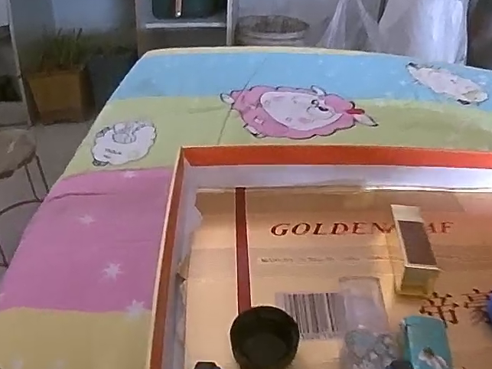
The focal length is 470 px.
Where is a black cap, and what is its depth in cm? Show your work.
Position in the image: (262, 334)
Edges: (230, 340), (298, 340)
Apparent size = 298 − 230 = 68 px
Real size ≈ 3.0 cm
Depth = focal length × real size / apparent size = 470 × 3.0 / 68 = 20.7 cm
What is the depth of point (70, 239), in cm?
25.5
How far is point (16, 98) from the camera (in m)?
1.580
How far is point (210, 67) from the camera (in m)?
0.471
